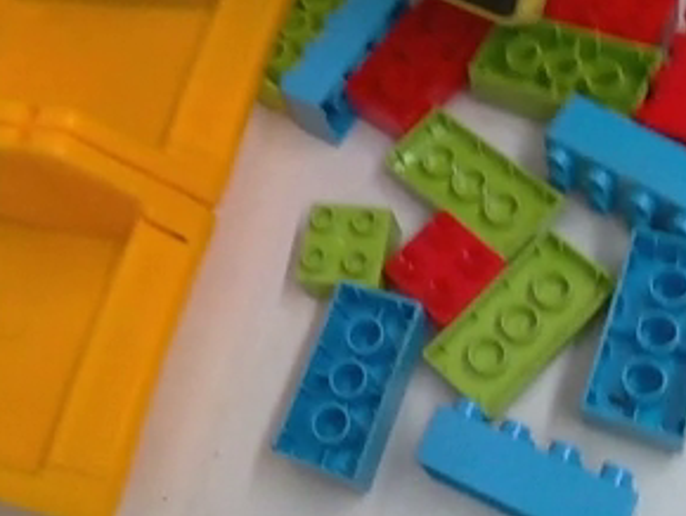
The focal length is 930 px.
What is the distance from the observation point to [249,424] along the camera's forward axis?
0.345 metres

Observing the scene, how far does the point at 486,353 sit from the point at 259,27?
0.161 m

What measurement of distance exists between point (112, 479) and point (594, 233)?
0.190 metres

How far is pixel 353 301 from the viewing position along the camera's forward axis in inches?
13.23

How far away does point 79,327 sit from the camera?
0.377m

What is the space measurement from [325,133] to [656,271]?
0.461 feet

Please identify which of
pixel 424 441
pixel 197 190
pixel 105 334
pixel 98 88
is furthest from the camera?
pixel 98 88

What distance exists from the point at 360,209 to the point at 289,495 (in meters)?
0.106

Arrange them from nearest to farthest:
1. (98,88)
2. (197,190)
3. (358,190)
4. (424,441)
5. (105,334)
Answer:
(424,441) < (105,334) < (197,190) < (358,190) < (98,88)

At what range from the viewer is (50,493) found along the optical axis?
0.306 m

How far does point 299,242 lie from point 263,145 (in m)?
0.051

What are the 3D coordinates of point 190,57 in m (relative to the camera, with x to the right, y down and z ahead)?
(-0.071, -0.092, 0.421)

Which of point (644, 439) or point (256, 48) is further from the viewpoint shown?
point (256, 48)

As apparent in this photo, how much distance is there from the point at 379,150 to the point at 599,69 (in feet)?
0.298

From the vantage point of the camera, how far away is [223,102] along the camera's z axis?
1.196ft

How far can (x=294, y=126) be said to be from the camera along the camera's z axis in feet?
1.292

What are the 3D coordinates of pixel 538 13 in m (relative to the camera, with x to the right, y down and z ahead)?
(0.072, -0.090, 0.339)

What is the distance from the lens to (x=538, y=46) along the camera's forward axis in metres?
0.354

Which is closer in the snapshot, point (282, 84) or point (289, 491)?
point (289, 491)

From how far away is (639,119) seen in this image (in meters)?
0.323

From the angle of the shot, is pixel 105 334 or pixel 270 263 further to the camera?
pixel 270 263

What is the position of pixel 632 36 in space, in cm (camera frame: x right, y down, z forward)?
(10.8, -8.3, 34.7)

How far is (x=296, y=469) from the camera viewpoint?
334mm
